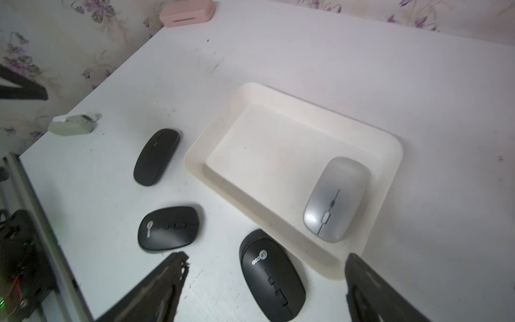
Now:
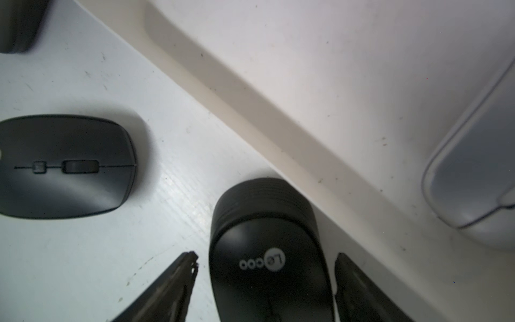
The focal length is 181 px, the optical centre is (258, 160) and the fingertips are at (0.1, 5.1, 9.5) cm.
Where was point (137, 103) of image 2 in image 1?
[199, 199]
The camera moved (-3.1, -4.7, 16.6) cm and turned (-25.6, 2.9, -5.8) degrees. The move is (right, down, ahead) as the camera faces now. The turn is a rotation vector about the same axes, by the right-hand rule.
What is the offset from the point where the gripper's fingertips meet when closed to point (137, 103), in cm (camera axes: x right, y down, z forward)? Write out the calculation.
Match in image 1: (199, 199)
Lens distortion: small
Without the rotation = (199, 199) rotated by (25.6, -2.9, 5.8) degrees = (188, 110)
Parallax in x = 188 - 137 = 51 px
Pixels from centre = 188 - 258 = -70 px
Depth = (focal length * move right - pixels from centre * move ahead) / parallax = (181 * (-3.1) - (-70) * 16.6) / 51 = (-561.1 - (-1162)) / 51 = 600.9 / 51 = 11.8 cm
Right of the camera ~ -8.0 cm
Down from the camera ~ -3.4 cm
From the fingertips = (right, down, depth) - fingertips = (-8.0, -3.4, 11.8) - (0.1, 5.1, 9.5) = (-8.1, -8.5, 2.3) cm
Between the fingers? no
